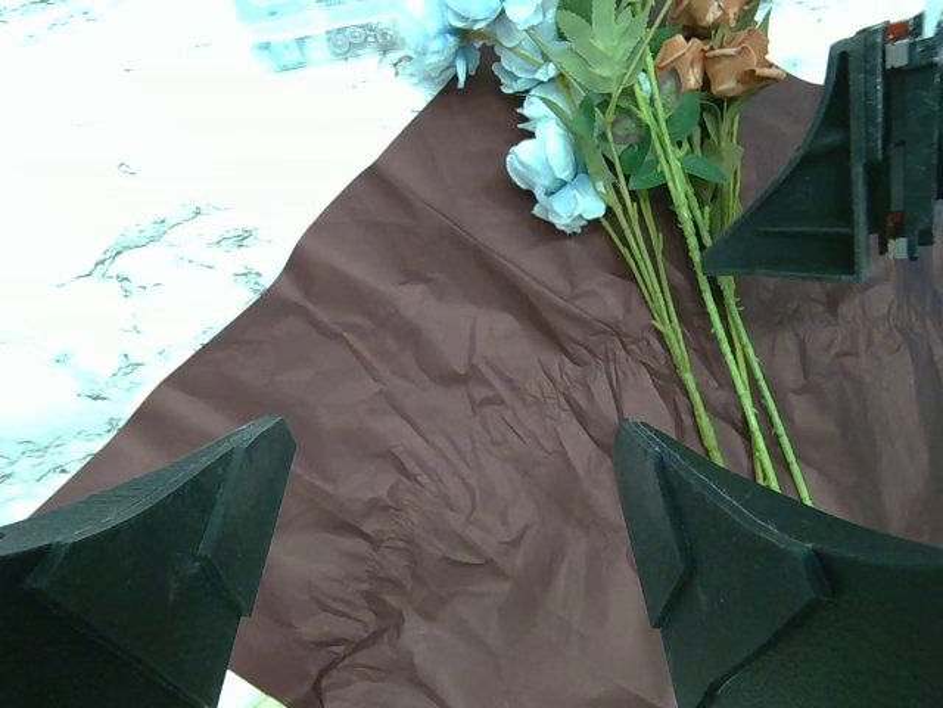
Suppose a robot drags the brown rose at pixel (738, 67) a little to the right. Relative to the image, is that away from the centre or toward the centre? Answer: Away from the centre
Which side edge of the image, right or left, would the brown rose at pixel (738, 67) reach first if pushed sideways along the shortest route out? Answer: Right
